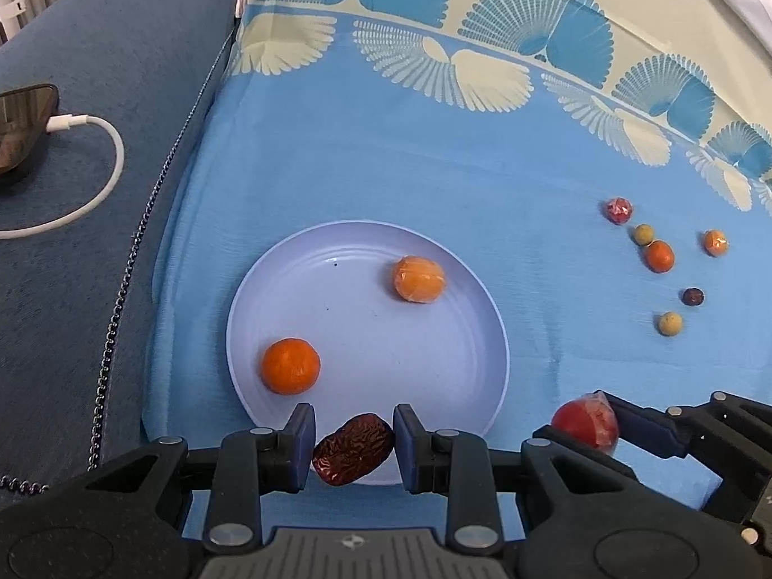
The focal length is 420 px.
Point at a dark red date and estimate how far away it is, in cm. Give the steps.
Position in the image: (351, 452)
Endpoints: (338, 428), (370, 472)
Span in pixels = √((370 - 338)² + (472 - 428)²) = 54 px
Real span ≈ 1.9 cm
Distance from the camera = focal length · real span / span in pixels = 420 · 1.9 / 54 = 14.8 cm
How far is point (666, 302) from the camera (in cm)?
38.0
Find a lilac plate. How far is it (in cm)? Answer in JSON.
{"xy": [323, 288], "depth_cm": 31.4}
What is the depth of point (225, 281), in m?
0.302
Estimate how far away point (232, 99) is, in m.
0.403
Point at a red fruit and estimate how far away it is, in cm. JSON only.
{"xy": [587, 417], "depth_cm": 15.9}
